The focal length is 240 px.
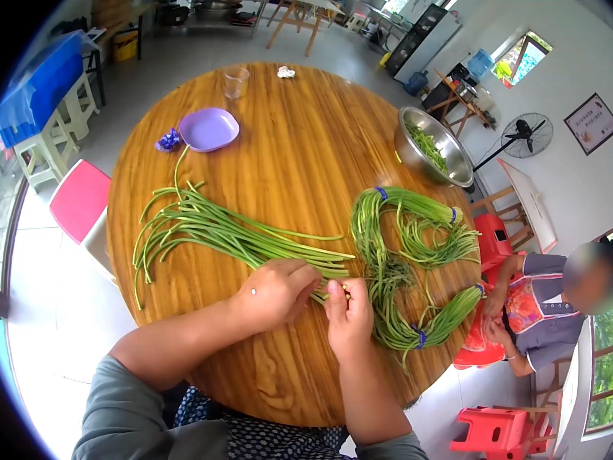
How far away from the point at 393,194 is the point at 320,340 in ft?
1.209

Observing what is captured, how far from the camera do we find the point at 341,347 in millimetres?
291

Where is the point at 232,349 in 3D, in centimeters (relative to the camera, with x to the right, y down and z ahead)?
(-11.7, 17.9, 31.6)

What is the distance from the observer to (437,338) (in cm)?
42.9

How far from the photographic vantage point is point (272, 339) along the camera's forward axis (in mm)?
348

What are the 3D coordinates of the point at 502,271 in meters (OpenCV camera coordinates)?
(0.710, 0.152, 0.633)

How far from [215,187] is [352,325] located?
345 millimetres

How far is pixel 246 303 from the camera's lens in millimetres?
284

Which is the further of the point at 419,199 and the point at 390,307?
the point at 419,199

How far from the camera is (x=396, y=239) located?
0.526 meters

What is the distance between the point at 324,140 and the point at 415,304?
18.37 inches

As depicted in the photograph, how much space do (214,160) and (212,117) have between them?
12.0cm

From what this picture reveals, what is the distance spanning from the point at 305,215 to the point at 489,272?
1897 mm

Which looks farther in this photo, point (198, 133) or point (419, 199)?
point (419, 199)

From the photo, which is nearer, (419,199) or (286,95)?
(419,199)

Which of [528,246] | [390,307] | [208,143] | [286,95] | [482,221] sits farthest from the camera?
[528,246]

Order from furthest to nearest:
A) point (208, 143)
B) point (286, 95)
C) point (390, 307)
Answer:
point (286, 95) > point (208, 143) > point (390, 307)

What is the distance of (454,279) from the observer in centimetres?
54.7

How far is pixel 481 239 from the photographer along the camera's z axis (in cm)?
103.4

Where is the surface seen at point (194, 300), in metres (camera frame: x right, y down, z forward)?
(-0.183, 0.110, 0.337)

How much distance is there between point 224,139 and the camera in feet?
1.535

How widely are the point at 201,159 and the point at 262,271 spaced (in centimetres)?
29.5

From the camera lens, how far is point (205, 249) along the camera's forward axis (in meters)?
0.377
